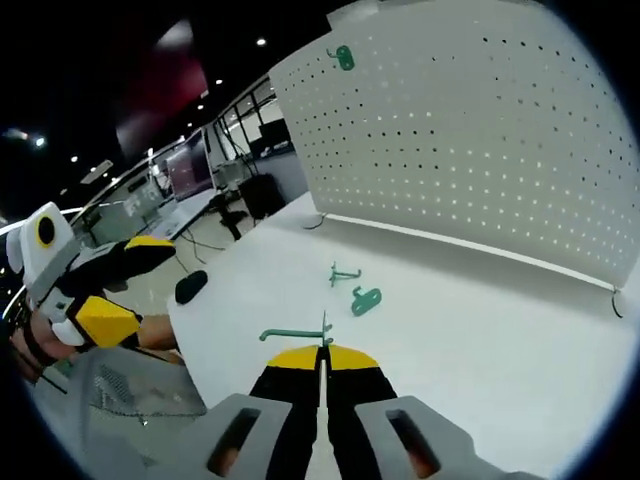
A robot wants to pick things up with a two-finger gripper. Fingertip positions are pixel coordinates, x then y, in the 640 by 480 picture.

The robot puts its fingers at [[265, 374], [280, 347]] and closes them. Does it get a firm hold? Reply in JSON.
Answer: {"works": false, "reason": "finger_hits_object"}

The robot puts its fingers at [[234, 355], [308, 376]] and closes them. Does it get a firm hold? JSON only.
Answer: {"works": false, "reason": "misses"}

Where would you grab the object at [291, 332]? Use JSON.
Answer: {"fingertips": [[293, 348], [303, 329]]}

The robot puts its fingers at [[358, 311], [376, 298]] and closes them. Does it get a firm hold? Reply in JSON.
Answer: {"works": false, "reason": "too_narrow"}

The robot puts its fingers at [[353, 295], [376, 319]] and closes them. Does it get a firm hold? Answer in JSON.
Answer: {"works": true}

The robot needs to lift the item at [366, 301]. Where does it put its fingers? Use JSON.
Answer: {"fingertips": [[336, 322], [394, 286]]}

